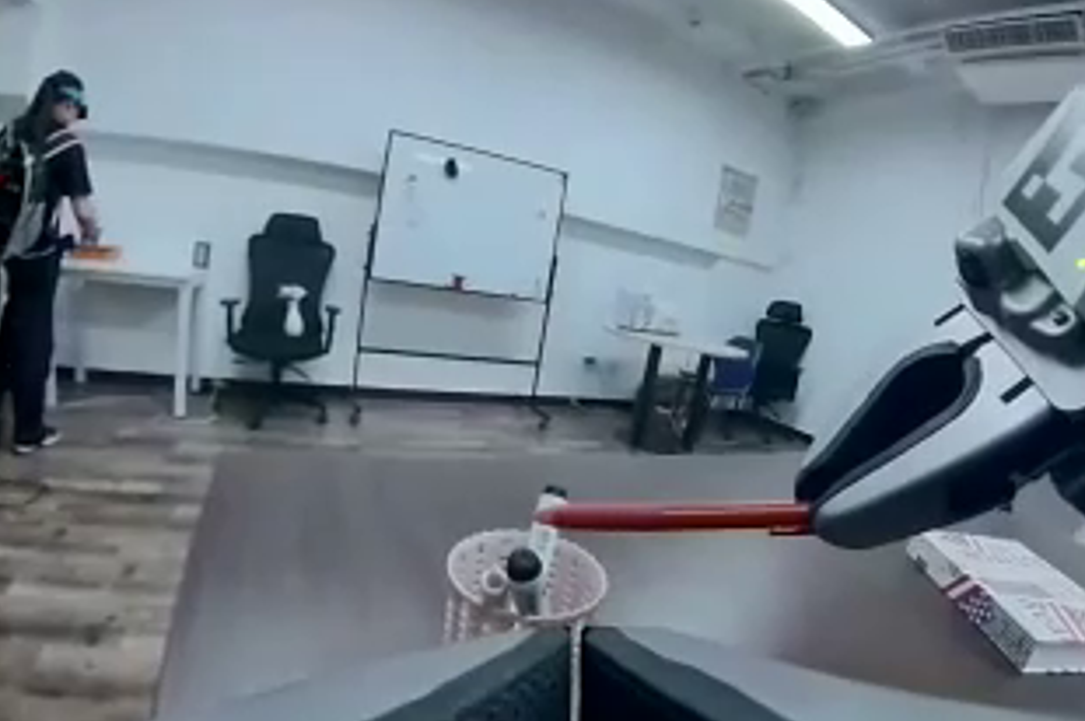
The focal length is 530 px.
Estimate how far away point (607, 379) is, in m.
4.195
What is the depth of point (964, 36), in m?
2.508
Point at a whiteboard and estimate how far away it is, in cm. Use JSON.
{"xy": [467, 218], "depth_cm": 318.5}
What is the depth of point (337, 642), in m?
0.305
